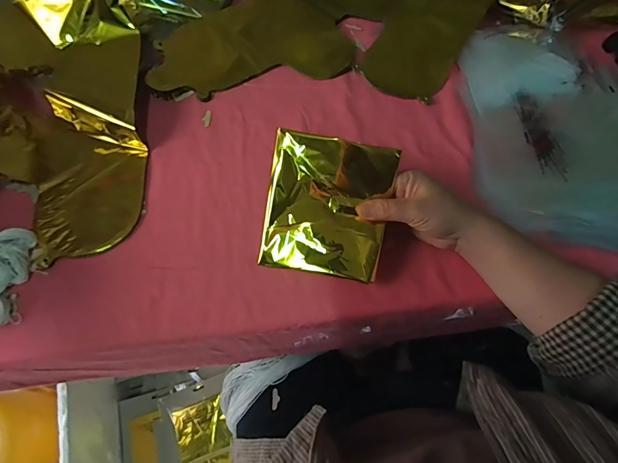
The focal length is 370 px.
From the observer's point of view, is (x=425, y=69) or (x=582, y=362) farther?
(x=425, y=69)

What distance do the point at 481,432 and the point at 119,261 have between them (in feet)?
1.18

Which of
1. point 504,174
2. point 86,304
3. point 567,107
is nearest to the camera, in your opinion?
point 86,304

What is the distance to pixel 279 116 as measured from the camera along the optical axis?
1.581ft

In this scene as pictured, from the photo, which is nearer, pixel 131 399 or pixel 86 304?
pixel 86 304

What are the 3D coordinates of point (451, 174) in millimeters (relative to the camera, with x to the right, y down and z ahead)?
(174, -70, 438)

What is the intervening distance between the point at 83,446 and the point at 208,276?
2.169ft

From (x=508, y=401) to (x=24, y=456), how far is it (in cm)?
104.6

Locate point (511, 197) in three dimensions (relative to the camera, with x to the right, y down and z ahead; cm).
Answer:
(22.9, -3.9, 40.2)

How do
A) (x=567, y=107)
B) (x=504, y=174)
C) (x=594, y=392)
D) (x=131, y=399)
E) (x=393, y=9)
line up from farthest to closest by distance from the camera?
(x=131, y=399), (x=393, y=9), (x=567, y=107), (x=504, y=174), (x=594, y=392)

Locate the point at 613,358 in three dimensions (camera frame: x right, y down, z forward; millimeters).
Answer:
(245, 102, 281)

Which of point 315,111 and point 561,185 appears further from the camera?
point 315,111

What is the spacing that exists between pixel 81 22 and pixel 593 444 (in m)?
0.66

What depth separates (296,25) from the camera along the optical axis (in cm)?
55.0

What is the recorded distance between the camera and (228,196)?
0.43 m

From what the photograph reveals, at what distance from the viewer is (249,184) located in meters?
0.43

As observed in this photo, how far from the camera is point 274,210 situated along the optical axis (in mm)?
349

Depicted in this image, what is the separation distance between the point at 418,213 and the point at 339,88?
0.841 ft

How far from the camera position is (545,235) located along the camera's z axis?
14.83 inches

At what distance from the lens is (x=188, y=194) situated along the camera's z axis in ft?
1.41

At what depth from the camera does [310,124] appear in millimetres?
481

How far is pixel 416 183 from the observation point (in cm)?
34.6

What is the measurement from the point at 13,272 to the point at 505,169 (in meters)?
0.52
